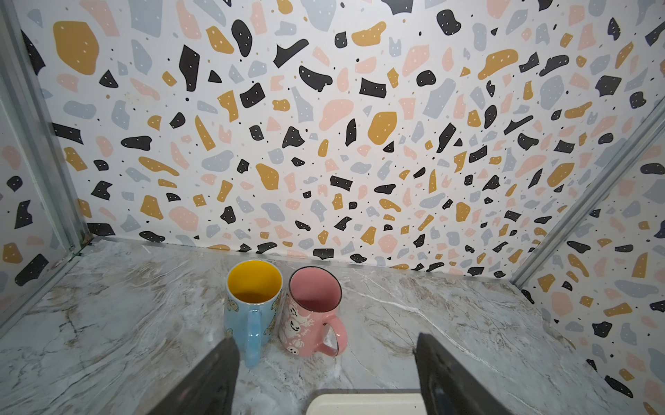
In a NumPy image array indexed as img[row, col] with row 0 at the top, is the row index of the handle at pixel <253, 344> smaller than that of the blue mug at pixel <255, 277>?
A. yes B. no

B

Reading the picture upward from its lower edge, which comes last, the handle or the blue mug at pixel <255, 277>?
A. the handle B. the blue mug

B

